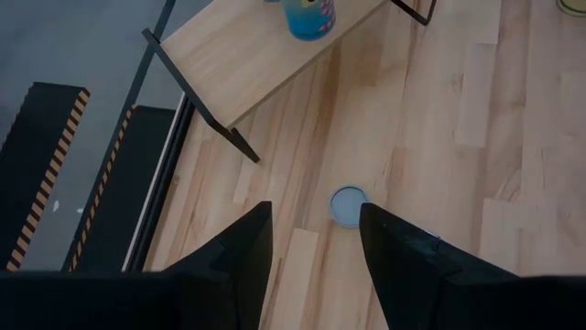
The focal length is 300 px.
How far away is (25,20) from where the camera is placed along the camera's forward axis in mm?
2057

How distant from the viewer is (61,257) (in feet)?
4.92

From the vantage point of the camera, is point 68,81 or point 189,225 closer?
point 189,225

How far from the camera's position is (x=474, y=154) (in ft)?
1.51

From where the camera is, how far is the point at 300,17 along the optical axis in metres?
0.37

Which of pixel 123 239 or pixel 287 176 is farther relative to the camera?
pixel 123 239

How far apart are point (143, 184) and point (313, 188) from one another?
128.4cm

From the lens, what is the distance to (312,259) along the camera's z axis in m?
0.47

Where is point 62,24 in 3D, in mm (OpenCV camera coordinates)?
(-1563, -968, 1973)

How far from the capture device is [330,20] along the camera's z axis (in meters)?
0.39

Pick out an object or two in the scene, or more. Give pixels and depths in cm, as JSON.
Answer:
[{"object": "blue-topped can", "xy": [348, 206], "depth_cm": 45.0}]

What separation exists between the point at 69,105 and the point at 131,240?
1.67 meters

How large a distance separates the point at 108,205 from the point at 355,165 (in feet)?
4.87

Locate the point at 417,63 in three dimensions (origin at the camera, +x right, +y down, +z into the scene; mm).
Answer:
(217, -184, 520)

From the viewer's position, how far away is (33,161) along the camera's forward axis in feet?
5.47

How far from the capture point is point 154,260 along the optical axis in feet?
1.71

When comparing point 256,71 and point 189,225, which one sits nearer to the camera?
point 256,71

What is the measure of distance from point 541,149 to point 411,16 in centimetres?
31.6
